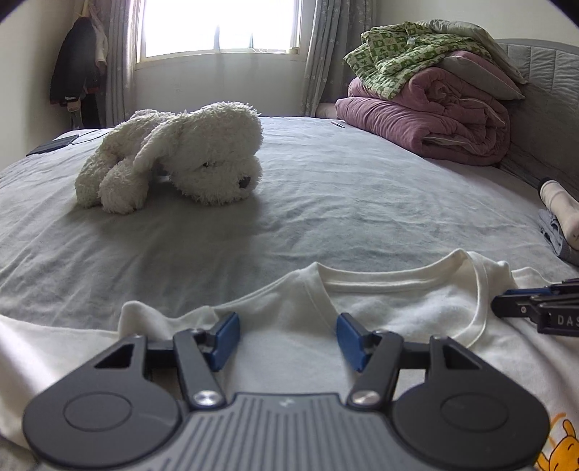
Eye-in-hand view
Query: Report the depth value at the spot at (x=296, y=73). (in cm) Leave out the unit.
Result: 188.1
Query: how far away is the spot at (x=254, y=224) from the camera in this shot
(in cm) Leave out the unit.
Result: 26.8
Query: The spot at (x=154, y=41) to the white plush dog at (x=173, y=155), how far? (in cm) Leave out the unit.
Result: 243.6
